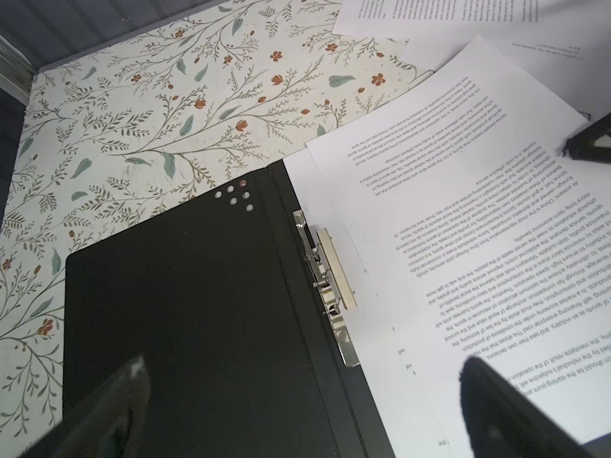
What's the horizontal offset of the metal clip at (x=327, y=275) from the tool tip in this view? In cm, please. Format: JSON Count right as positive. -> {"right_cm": 2.5}
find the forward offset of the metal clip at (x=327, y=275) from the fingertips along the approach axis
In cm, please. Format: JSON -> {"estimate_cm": 16.5}
